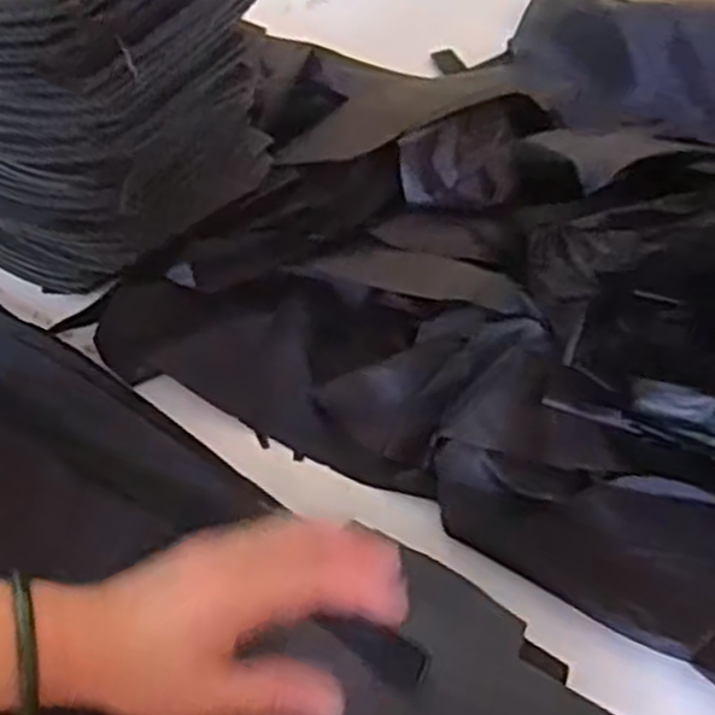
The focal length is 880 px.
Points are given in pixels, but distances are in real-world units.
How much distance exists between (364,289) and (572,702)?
0.272m

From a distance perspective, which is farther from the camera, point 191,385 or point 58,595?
point 191,385

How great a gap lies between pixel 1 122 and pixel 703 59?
0.345 m

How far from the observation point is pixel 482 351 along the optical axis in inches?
22.56

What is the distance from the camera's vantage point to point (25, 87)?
431 mm

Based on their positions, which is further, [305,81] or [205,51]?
[305,81]

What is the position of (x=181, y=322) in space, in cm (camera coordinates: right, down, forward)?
(-11.8, -2.4, 57.5)

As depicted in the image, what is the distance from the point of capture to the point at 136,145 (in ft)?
1.637

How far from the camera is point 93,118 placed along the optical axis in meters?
0.463

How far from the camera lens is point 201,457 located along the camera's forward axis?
1.799 feet

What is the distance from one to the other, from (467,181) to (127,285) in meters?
0.245

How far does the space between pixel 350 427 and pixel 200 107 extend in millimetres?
223

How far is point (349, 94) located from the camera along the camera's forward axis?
653 mm

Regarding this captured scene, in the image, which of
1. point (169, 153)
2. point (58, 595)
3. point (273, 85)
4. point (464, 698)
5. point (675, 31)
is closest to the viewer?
point (675, 31)

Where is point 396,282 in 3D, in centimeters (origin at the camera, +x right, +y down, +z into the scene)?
(2.3, -5.2, 60.7)

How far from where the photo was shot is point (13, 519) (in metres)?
0.478

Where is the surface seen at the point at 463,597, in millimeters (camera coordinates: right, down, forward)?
(52, 126, 495)

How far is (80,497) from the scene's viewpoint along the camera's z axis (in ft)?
1.647

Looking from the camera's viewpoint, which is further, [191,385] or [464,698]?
[191,385]

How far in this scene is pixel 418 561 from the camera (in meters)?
0.502

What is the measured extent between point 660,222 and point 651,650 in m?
0.243

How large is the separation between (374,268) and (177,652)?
0.312 metres

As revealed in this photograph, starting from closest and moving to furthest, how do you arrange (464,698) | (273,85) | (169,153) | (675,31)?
(675,31) < (464,698) < (169,153) < (273,85)
